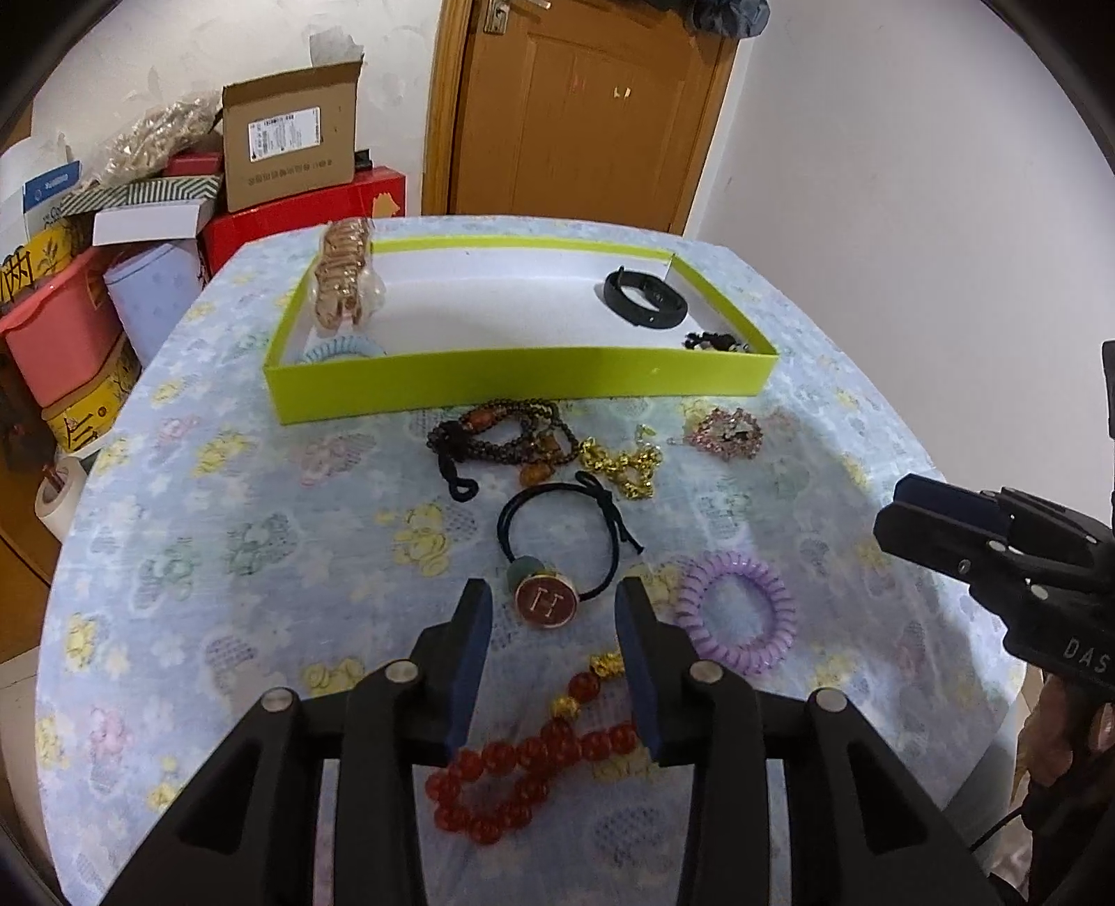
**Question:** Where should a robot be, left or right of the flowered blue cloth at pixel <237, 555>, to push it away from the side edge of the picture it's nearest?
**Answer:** Left

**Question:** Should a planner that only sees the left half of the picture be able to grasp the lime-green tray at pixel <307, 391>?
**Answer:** Yes

